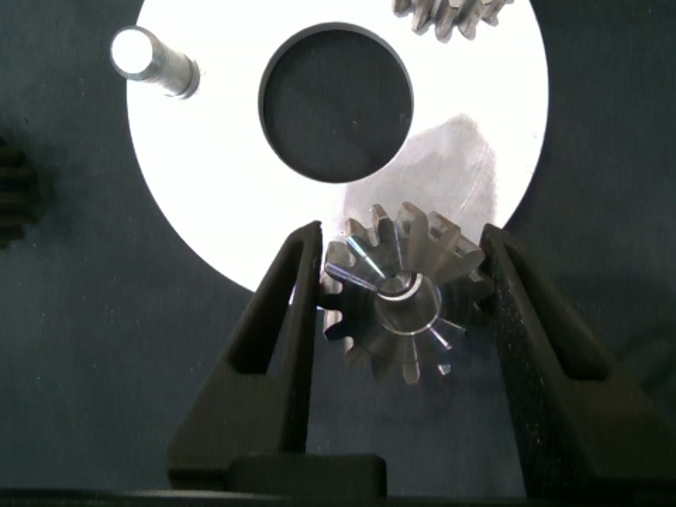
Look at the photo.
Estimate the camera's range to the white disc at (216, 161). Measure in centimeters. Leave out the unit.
15.2
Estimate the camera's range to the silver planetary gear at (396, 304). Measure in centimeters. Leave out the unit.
10.9
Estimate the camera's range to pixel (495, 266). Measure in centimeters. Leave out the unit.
10.4
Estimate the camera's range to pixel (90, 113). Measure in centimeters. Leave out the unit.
16.0
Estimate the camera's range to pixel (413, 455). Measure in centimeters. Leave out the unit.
17.3
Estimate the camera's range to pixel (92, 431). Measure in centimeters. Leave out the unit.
17.8
